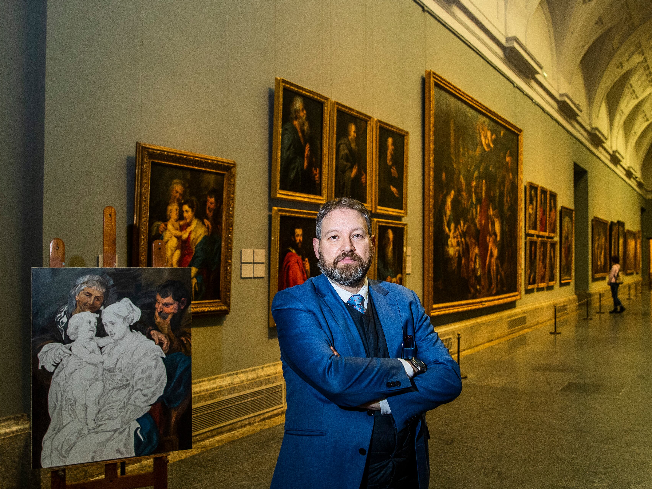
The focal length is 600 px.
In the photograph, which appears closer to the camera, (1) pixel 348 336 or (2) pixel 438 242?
(1) pixel 348 336

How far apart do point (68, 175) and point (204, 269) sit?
147 cm

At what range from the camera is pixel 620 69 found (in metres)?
23.2

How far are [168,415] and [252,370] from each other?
102 inches

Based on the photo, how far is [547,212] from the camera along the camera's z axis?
55.5 feet

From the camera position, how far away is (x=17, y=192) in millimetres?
4481

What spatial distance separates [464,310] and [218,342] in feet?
22.0

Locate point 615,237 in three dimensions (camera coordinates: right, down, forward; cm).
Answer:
(1398, -32, 2837)

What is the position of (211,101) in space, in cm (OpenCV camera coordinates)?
(-109, -137, 583)

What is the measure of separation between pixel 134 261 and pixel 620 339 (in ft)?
37.5

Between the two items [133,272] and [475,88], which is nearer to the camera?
[133,272]

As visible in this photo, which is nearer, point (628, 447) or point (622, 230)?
point (628, 447)

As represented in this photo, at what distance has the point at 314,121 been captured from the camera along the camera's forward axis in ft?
23.2

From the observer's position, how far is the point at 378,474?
207 centimetres

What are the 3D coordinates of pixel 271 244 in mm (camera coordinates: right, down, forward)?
(-577, 2, 6504)

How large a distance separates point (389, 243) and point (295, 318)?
21.6ft

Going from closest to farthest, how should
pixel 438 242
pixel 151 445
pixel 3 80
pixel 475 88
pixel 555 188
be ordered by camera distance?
1. pixel 151 445
2. pixel 3 80
3. pixel 438 242
4. pixel 475 88
5. pixel 555 188

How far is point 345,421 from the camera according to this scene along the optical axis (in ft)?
6.79

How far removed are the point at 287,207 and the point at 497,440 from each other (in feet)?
10.7

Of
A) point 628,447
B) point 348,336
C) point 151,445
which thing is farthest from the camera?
point 628,447

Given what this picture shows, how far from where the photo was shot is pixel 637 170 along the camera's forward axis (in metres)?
37.1

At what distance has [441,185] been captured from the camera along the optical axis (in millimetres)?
10368

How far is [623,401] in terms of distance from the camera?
7.16 metres
